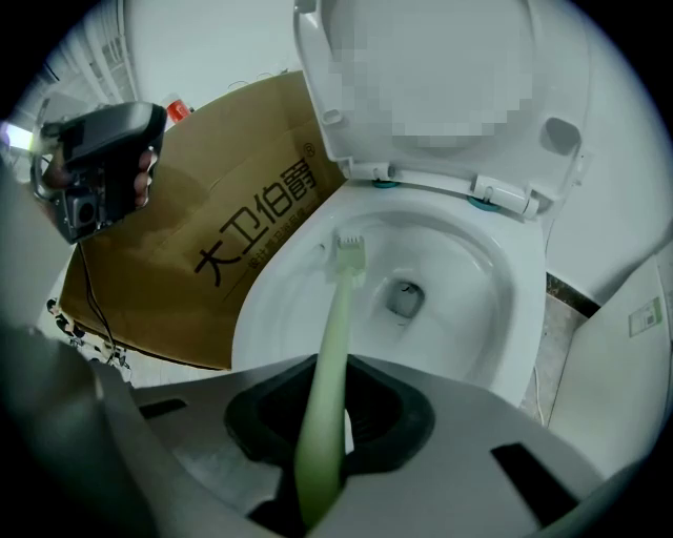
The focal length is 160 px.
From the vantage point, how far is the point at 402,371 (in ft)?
0.25

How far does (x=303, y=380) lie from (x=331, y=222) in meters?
0.24

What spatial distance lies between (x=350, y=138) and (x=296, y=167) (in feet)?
0.50

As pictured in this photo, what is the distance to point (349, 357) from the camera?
97 millimetres

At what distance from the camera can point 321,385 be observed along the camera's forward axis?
0.08 metres

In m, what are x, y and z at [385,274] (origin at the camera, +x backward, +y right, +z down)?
(-0.342, 0.111, 0.001)

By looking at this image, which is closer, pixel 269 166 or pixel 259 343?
pixel 259 343

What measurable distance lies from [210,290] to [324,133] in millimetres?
364

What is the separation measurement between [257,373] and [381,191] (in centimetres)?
28.8

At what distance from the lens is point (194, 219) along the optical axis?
8.33 inches

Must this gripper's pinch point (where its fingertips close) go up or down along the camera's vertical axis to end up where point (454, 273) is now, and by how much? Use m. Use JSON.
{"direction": "up", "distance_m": 0.054}

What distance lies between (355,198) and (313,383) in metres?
0.27

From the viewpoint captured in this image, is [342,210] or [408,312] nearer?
[342,210]

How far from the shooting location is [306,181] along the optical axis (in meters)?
0.34

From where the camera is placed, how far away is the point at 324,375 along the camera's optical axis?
8.9cm

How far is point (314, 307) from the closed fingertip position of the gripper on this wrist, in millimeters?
183

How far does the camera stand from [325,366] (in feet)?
0.31

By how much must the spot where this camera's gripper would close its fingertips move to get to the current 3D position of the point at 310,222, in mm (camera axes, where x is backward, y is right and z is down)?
(-160, -36, -143)

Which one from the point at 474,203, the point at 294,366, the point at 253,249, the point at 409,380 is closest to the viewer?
the point at 409,380

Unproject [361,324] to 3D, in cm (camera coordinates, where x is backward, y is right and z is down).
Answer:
(-31.6, 5.3, 10.3)

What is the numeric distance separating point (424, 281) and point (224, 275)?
1.332 ft

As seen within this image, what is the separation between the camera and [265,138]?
23.7 centimetres

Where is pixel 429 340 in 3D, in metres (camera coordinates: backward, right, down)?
(-0.248, 0.169, 0.119)

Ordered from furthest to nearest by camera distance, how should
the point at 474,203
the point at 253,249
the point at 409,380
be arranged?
the point at 253,249 → the point at 474,203 → the point at 409,380

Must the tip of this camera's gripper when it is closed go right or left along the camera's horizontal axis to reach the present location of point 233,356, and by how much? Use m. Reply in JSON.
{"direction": "left", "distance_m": 0.124}

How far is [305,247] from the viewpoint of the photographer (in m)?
0.26
